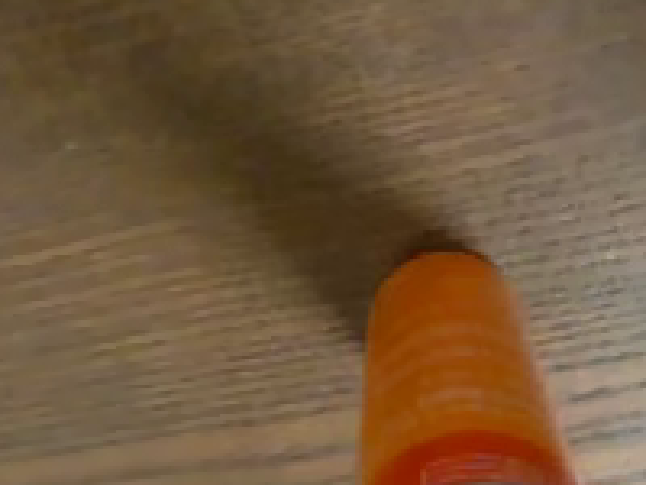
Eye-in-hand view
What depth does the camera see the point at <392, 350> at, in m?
The point at <392, 350> sits about 0.152 metres away.
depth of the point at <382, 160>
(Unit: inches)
The camera is 7.1 inches from the point at <382, 160>.
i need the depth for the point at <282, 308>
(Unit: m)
I'd say 0.188 metres.
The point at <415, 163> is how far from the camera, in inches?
Depth: 7.1 inches.
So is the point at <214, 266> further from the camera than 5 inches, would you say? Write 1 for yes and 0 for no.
1
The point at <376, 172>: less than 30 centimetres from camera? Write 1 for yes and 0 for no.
1
